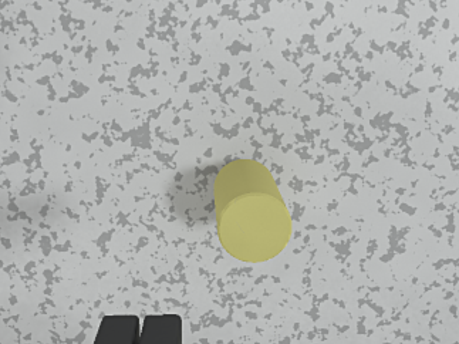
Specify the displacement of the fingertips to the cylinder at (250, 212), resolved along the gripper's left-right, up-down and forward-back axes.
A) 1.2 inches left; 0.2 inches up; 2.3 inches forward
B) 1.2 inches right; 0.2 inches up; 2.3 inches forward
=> B)
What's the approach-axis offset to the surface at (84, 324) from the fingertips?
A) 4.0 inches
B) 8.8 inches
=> A)
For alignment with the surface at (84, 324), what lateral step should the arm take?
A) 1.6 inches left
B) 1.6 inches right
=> A)
